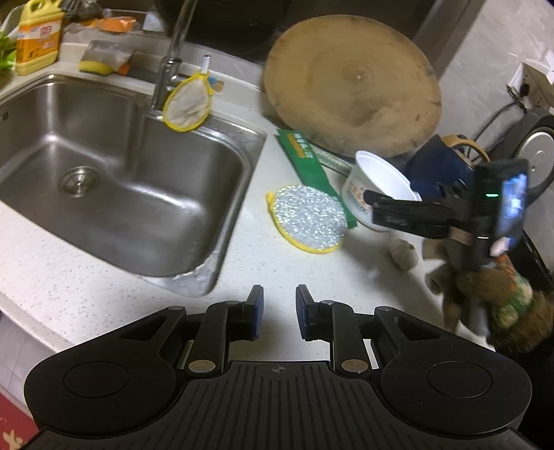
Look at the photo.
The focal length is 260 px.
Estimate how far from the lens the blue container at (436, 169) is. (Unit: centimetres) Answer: 43 cm
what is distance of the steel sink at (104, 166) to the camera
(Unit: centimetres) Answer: 52 cm
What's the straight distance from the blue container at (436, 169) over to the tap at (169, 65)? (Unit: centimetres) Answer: 56 cm
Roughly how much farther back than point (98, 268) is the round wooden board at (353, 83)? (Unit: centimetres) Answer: 27 cm
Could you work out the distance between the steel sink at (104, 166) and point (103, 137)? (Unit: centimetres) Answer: 7 cm
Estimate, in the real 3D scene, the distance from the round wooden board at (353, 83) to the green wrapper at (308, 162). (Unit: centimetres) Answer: 21 cm
